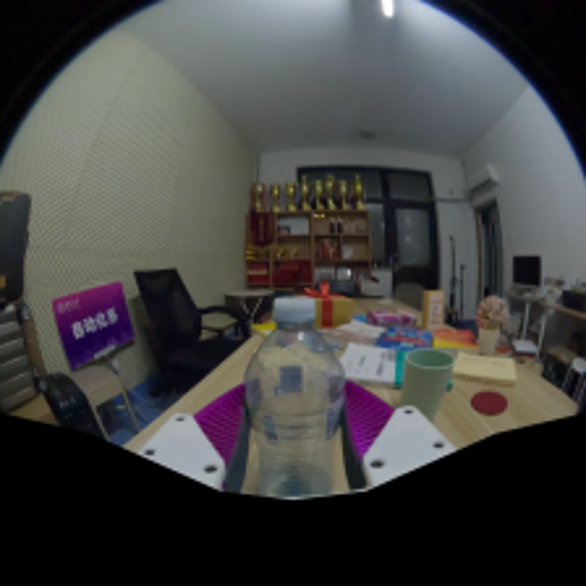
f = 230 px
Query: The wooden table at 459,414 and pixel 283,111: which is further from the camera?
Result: pixel 283,111
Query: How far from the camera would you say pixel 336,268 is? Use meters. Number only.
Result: 3.44
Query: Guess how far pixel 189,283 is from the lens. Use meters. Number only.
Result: 2.10
